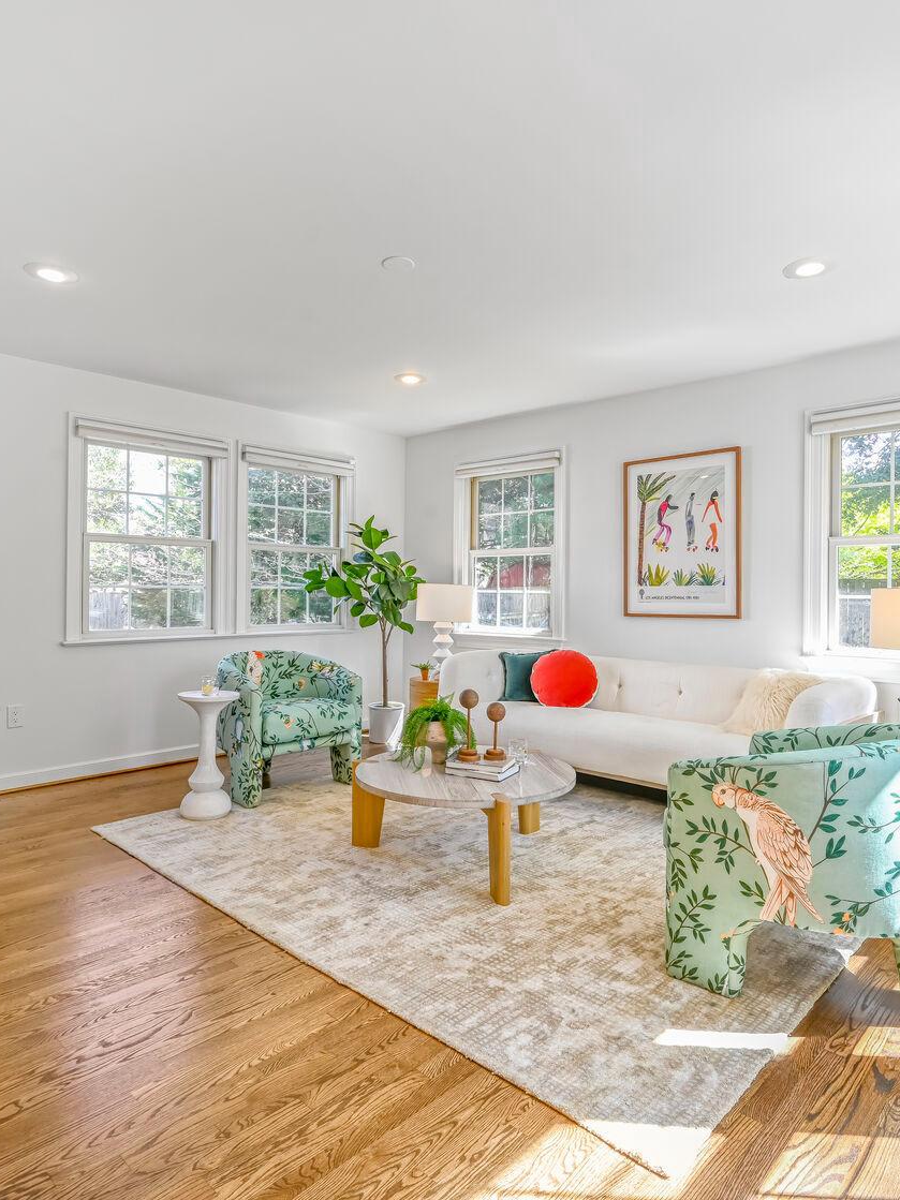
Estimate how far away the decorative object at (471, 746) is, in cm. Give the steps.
Edge pixels: (468, 689), (468, 762)
Real size ≈ 31.8 cm
Apparent size = 762 - 689 = 73 px
Focal length ≈ 720 px
Distance = focal length × real size / apparent size = 720 × 31.8 / 73 = 313.6 cm
